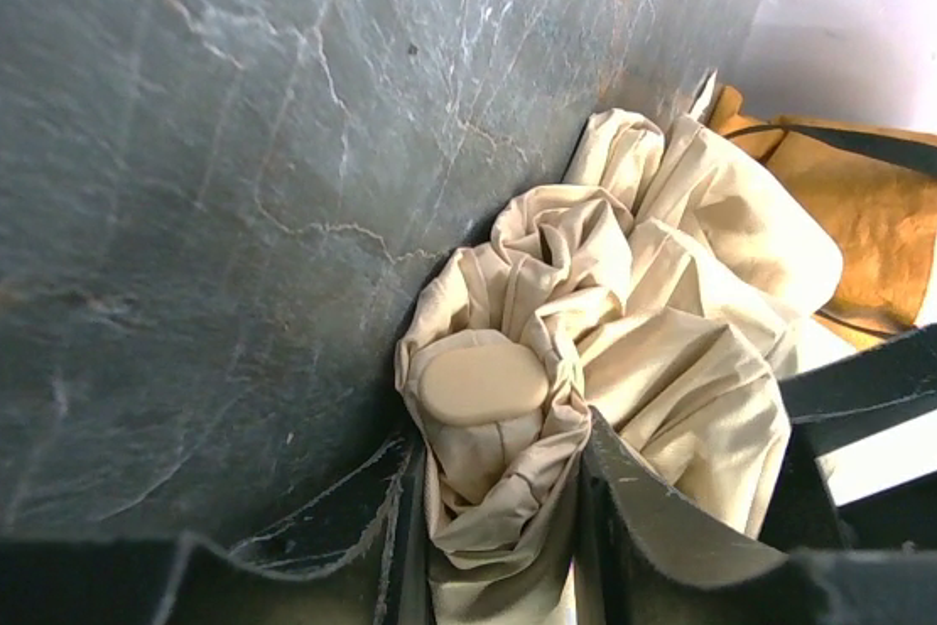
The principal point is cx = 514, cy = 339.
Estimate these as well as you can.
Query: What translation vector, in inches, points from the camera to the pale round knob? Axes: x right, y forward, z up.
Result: -0.3, 4.5, -0.3
